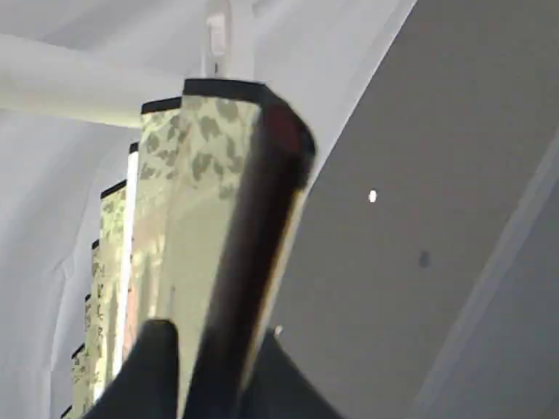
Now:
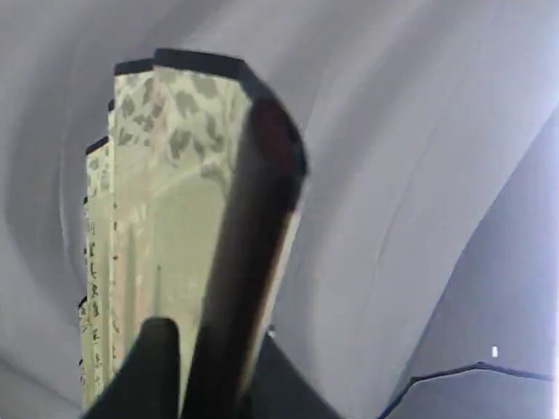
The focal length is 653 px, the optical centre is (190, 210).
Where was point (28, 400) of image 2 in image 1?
out of view
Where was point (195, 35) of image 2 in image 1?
out of view
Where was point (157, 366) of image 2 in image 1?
on the gripper
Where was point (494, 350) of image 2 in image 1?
out of view
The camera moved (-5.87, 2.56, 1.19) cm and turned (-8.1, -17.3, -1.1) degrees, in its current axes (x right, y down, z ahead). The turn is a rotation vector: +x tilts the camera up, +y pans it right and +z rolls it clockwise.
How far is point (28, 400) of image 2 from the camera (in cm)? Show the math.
Same point in image 1: out of view, so can't triangulate
Depth by eye ≈ 192.0 cm
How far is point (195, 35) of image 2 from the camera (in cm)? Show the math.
Same point in image 1: out of view, so can't triangulate
Depth by eye ≈ 127.9 cm
